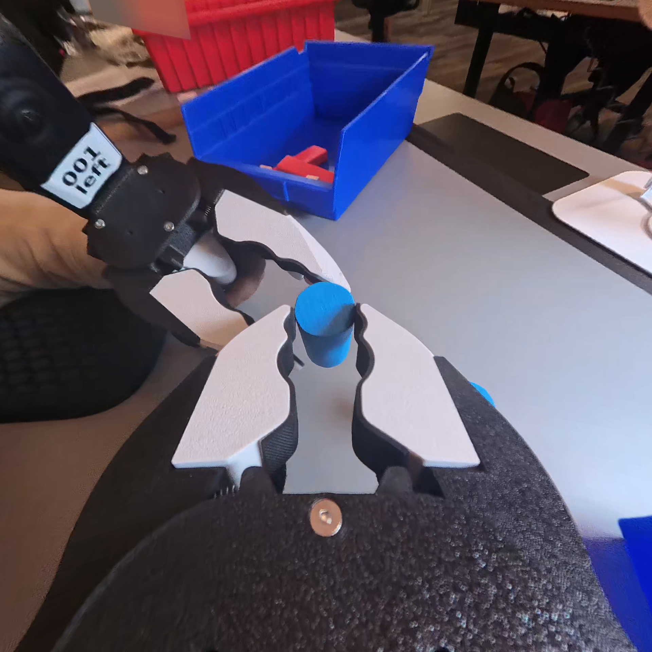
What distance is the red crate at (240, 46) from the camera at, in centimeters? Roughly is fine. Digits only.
56
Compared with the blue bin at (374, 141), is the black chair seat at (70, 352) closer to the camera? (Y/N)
Y.
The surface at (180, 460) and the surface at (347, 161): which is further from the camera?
surface at (347, 161)
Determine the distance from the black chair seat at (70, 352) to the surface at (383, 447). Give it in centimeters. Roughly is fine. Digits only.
28
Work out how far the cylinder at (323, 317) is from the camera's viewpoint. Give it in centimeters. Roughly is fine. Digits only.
13
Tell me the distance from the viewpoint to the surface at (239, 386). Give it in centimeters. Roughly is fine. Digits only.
8
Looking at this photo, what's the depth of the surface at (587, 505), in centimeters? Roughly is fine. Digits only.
17
